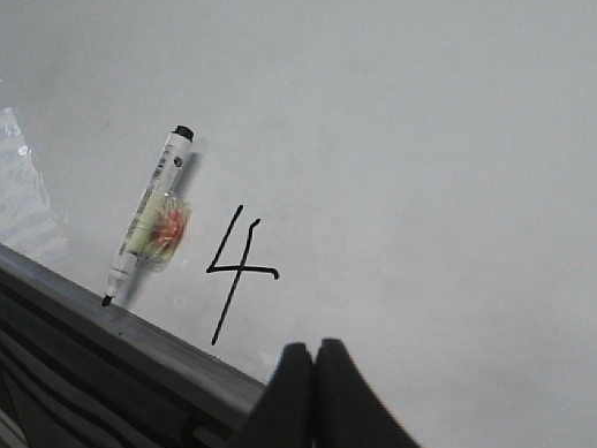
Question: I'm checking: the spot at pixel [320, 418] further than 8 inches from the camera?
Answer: no

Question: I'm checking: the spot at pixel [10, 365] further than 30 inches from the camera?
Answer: no

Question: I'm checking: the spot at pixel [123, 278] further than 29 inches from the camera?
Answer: no

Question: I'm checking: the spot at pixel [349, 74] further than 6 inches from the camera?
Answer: yes

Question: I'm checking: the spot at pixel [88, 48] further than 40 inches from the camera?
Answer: no

